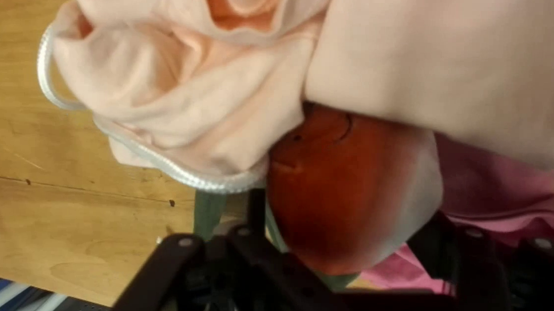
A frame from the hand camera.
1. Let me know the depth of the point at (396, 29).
It's about 115 millimetres away.
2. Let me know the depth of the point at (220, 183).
It's about 128 millimetres away.
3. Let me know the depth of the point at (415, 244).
It's about 148 millimetres away.
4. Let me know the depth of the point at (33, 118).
It's about 292 millimetres away.
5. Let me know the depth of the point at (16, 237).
It's about 379 millimetres away.
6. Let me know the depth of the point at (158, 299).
It's about 88 millimetres away.
